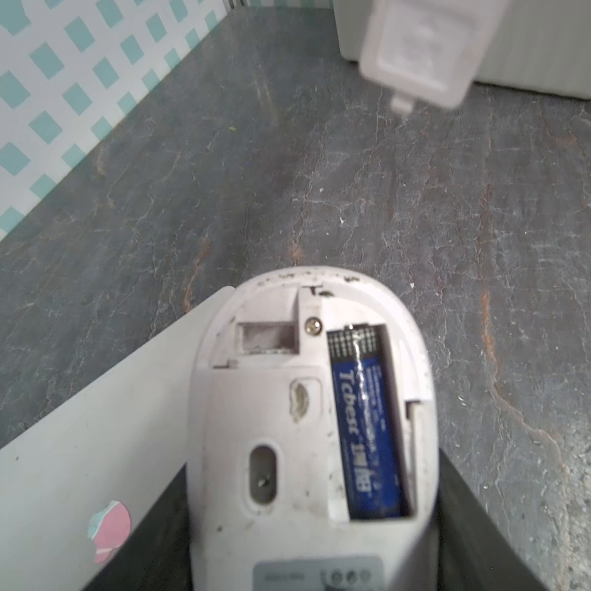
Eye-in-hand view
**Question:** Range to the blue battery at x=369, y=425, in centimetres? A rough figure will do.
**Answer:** The depth is 7 cm.

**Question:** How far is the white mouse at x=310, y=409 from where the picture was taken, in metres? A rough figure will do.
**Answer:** Roughly 0.07 m from the viewpoint.

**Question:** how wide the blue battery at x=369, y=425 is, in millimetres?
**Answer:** Approximately 12 mm.

